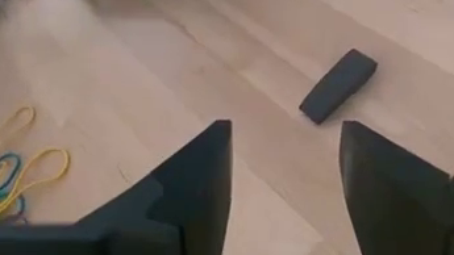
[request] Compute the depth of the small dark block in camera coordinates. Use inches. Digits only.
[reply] 11.8
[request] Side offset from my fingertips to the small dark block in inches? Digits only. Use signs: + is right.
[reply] 2.1
